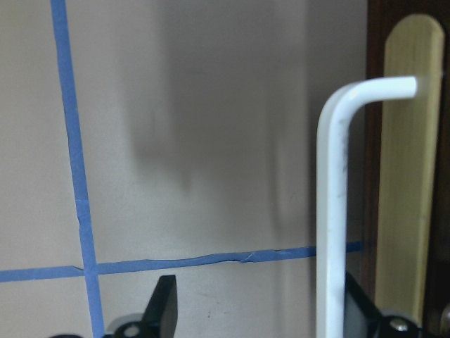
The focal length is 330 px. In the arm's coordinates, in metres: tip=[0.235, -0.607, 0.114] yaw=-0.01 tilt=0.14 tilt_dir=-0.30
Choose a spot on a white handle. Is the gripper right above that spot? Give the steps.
White handle: pixel (330, 212)
Where the gripper would land: (223, 217)
Gap right in the image ≈ 0.023 m
Gap up in the image ≈ 0.047 m
Image right, in the arm's axes = (cos(yaw), sin(yaw)) = (cos(-0.01), sin(-0.01)) = (1.000, -0.010)
Image up, in the arm's axes = (-sin(yaw), cos(yaw)) = (0.010, 1.000)
Move = gap right × image right + gap up × image up = 0.023 × (1.000, -0.010) + 0.047 × (0.010, 1.000) = (0.023, 0.047) m
Target = tip + move = (0.235, -0.607) + (0.023, 0.047) = (0.258, -0.560) m
Distance to move = √(0.023² + 0.047²) = 0.052 m
Lined up (within 0.02 m)? 0.052 ≥ 0.02, so no
